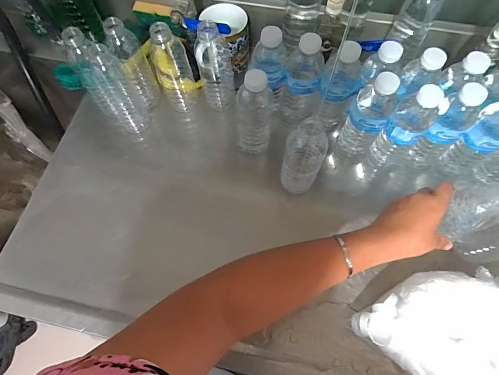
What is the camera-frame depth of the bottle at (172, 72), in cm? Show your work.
Edges: (156, 22), (190, 123)
True size across the line of sight ≈ 19.1 cm
Size in pixels = √((190 − 156)² + (123 − 22)²) = 107 px
Focal length ≈ 310 px
Distance = focal length × true size ÷ size in pixels = 310 × 19.1 ÷ 107 = 55.3 cm
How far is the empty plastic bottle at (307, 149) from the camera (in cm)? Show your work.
Edges: (316, 116), (291, 193)
True size across the line of sight ≈ 12.4 cm
Size in pixels = √((316 − 291)² + (193 − 116)²) = 81 px
Distance = focal length × true size ÷ size in pixels = 310 × 12.4 ÷ 81 = 47.5 cm
